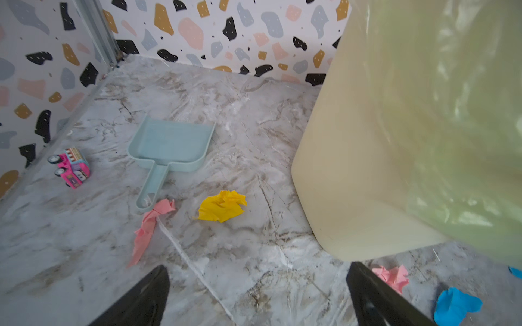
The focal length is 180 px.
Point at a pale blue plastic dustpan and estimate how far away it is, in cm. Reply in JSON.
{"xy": [169, 144], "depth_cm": 32.6}
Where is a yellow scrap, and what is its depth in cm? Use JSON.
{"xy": [221, 208], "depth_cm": 26.7}
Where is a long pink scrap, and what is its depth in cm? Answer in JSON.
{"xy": [147, 228], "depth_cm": 23.7}
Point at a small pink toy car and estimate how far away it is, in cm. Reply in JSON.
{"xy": [72, 168], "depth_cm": 25.1}
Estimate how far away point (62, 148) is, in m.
0.292
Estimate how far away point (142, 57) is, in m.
0.447
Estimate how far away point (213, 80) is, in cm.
44.3
